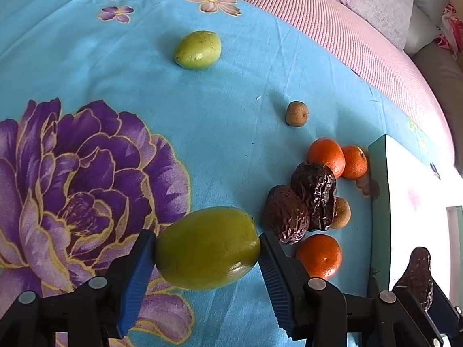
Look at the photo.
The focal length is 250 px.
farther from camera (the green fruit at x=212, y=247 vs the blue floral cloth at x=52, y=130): blue floral cloth
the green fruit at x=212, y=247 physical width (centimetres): 4.9
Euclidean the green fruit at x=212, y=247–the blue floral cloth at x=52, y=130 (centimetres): 13.9
